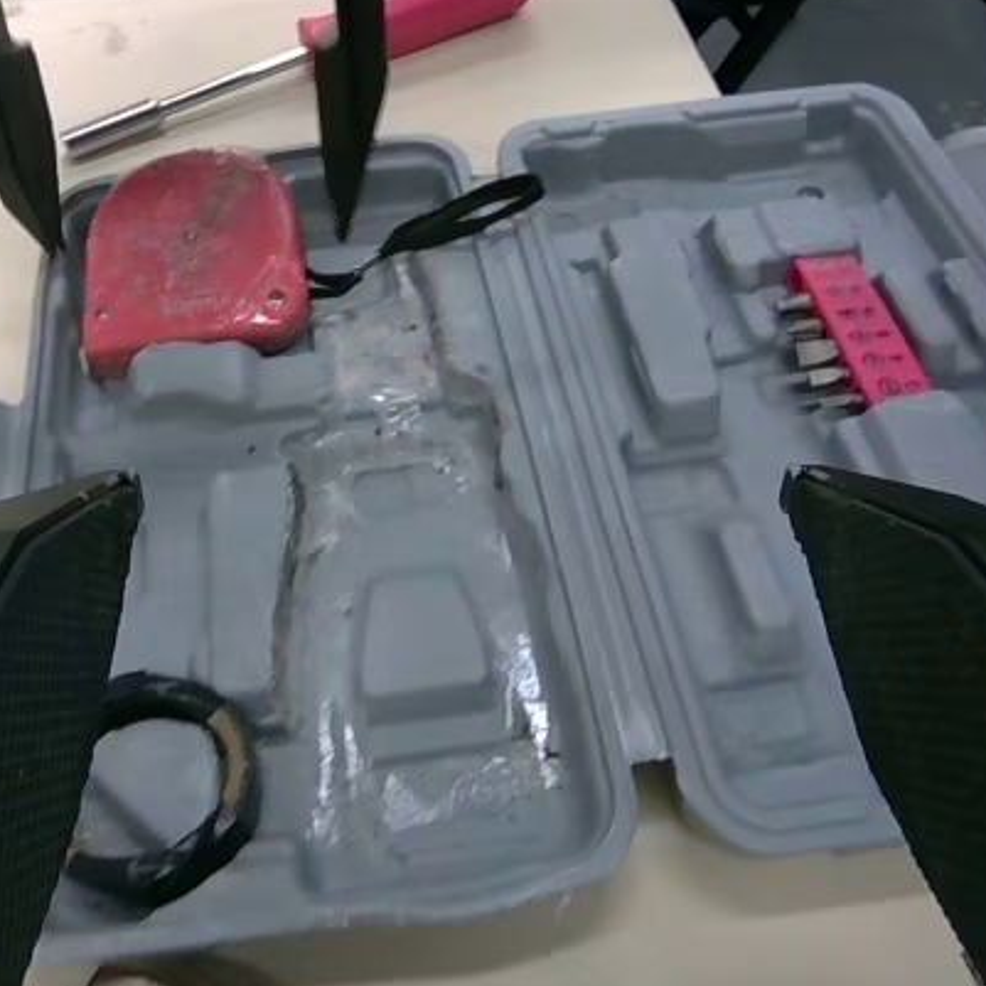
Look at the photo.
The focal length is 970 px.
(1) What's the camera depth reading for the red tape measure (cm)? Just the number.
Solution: 26.0
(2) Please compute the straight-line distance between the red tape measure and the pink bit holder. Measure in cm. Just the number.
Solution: 17.0
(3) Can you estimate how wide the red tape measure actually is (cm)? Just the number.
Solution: 5.9
